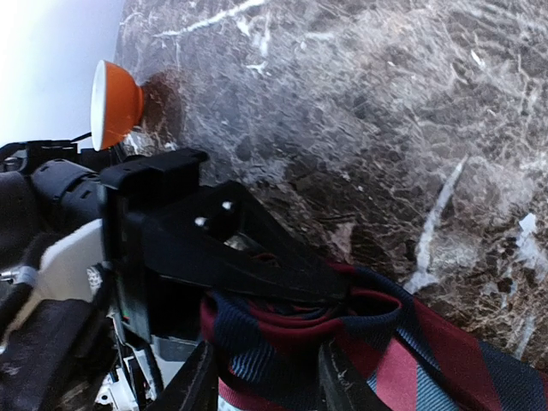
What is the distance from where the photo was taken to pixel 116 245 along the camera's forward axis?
0.110 metres

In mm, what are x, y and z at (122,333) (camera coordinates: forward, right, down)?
(128, -73, 65)

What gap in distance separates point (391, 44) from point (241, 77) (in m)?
0.101

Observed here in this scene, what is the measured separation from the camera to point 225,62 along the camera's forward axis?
184 mm

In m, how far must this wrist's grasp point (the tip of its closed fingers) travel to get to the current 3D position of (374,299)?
0.047

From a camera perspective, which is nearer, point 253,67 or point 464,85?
point 464,85

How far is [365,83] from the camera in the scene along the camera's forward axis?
4.30 inches

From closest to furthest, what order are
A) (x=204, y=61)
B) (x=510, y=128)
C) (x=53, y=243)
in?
(x=510, y=128) → (x=53, y=243) → (x=204, y=61)

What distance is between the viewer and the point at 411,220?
4.02 inches

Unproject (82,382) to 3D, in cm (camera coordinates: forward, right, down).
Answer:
(7.2, -6.1, 5.9)

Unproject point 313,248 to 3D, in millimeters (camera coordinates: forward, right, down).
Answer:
(143, 24, 21)

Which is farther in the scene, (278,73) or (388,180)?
(278,73)

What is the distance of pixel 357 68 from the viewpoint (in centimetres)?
11.1

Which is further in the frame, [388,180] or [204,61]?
[204,61]

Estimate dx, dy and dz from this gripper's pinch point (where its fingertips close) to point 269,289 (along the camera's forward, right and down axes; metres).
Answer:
(0.006, 0.001, -0.023)

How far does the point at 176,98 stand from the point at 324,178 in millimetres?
183

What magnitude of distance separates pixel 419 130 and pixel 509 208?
0.043m

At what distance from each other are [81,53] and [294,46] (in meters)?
0.576

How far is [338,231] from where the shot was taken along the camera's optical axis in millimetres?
130

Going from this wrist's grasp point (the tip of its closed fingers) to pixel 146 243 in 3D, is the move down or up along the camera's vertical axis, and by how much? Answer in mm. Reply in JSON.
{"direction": "up", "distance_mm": 38}

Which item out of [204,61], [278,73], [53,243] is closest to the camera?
[53,243]

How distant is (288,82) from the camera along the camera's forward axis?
0.143 meters

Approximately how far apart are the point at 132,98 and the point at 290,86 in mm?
254

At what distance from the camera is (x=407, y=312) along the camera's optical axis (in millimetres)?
97

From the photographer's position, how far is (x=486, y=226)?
3.12 inches

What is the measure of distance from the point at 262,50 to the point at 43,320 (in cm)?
16.7

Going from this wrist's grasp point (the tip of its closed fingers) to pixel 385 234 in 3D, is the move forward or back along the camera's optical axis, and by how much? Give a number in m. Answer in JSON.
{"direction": "forward", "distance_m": 0.018}
